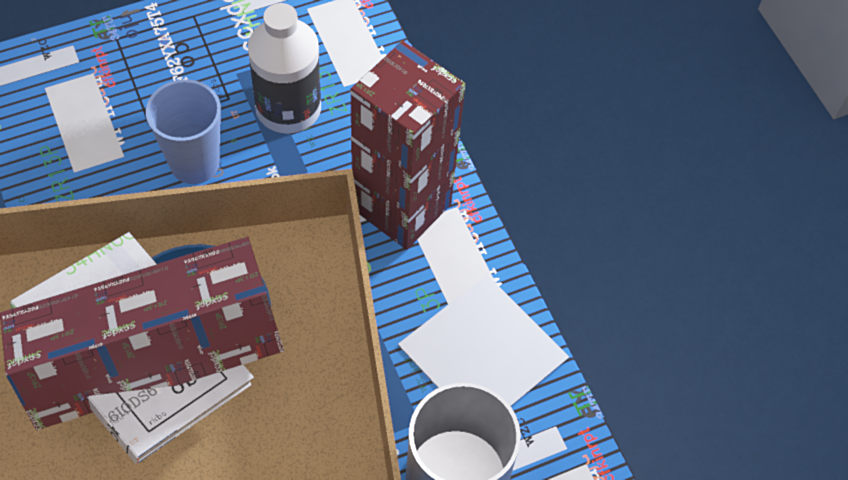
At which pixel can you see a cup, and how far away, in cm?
[183, 120], 122.6 cm

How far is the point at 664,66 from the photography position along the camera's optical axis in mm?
2490

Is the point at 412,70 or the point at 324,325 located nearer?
the point at 412,70

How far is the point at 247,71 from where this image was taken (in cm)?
130.5

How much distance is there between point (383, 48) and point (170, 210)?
298mm

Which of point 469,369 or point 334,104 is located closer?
point 469,369

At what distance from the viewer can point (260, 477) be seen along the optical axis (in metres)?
1.096

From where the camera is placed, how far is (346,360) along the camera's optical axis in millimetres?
1152

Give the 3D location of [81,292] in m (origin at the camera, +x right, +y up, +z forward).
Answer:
(-0.283, -0.043, 1.067)

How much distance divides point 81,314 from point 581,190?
4.665 ft

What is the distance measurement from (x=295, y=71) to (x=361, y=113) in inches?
5.40

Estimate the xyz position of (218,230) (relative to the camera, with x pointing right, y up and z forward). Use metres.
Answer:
(-0.192, 0.009, 1.211)

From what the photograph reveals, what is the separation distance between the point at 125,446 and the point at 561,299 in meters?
1.285

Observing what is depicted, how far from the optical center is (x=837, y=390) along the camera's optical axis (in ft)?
7.132

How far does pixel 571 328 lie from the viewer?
2.210 m

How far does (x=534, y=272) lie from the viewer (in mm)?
2260

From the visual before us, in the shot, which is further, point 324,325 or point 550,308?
point 550,308

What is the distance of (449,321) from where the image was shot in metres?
1.175
